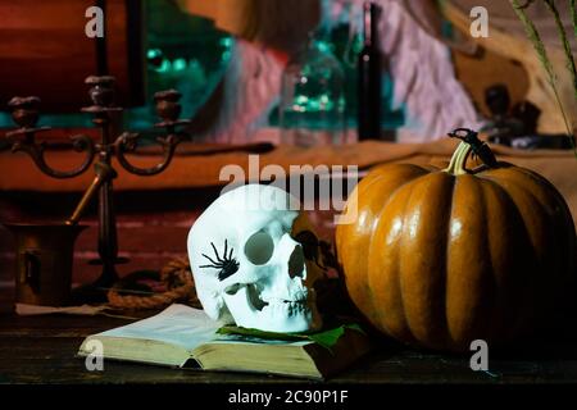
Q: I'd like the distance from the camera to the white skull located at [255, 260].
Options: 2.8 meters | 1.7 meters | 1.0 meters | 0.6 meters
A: 1.7 meters
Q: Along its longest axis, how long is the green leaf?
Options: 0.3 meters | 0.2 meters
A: 0.2 meters
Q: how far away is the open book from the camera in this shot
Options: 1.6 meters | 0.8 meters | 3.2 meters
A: 1.6 meters
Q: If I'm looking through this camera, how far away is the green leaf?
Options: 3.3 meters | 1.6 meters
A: 1.6 meters
